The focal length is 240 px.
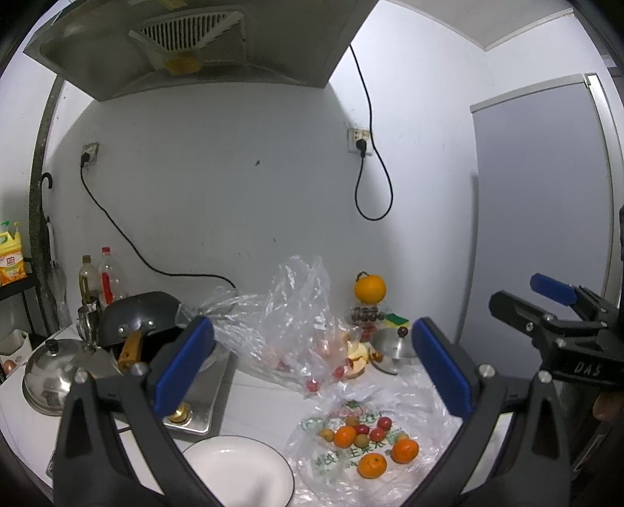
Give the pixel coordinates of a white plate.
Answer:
(238, 475)

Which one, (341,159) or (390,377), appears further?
(341,159)

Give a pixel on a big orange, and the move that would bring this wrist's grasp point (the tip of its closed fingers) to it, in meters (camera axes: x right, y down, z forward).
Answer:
[369,288], offset (0.175, 0.073, 0.549)

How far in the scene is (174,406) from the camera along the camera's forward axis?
64 mm

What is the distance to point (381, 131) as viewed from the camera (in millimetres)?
750

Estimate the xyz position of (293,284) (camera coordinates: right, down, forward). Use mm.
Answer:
(-35, 70, 510)

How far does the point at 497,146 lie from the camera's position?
0.51 m

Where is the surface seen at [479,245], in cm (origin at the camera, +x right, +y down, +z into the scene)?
(55.9, -2.0, 64.6)

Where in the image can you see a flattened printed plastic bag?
(351, 464)

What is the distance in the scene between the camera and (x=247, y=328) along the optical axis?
1.774 ft

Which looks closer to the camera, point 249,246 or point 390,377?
point 390,377

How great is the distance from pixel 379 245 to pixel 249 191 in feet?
1.53

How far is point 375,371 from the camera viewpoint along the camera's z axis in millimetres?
541

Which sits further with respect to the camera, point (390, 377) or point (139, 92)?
point (139, 92)

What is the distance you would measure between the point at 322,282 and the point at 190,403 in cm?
36.8

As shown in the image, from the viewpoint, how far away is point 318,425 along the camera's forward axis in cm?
35.1

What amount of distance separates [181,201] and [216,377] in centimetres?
53.5

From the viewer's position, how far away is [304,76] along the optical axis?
24.61 inches

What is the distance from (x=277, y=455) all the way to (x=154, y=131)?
923 millimetres

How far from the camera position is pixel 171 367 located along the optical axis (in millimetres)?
70

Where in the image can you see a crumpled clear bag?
(288,316)
